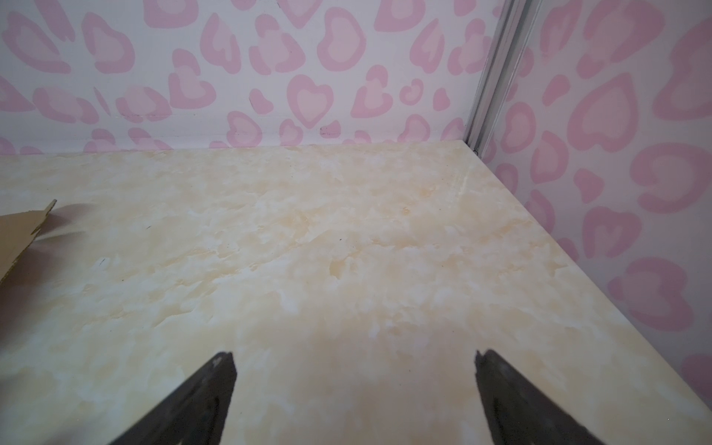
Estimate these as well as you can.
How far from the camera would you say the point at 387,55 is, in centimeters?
37.7
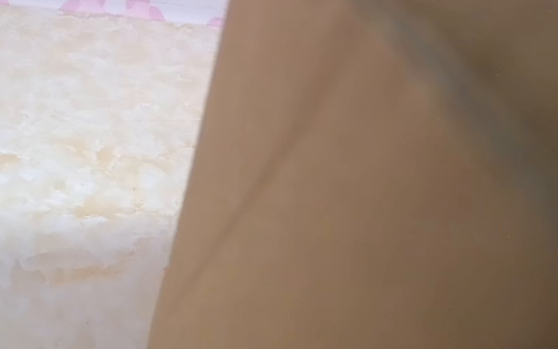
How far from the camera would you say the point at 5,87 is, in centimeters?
36.9
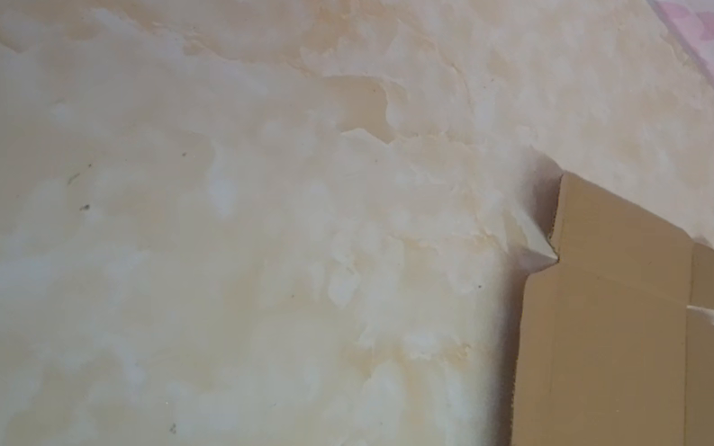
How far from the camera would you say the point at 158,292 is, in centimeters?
23.8
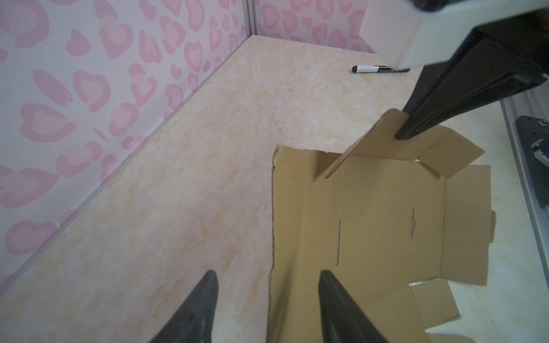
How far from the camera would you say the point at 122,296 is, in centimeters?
28.0
